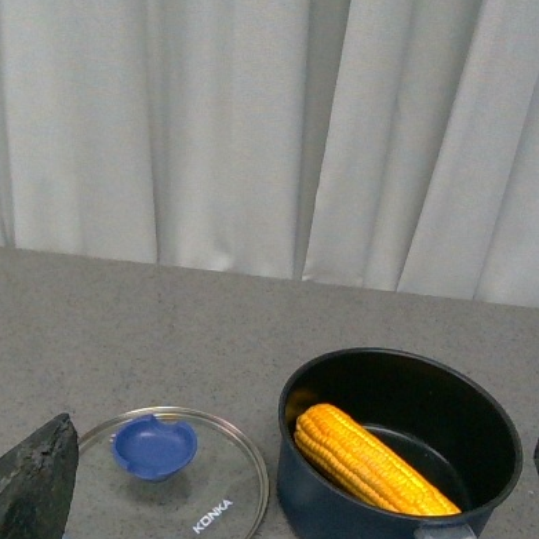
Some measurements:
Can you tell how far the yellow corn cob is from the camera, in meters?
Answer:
0.411 meters
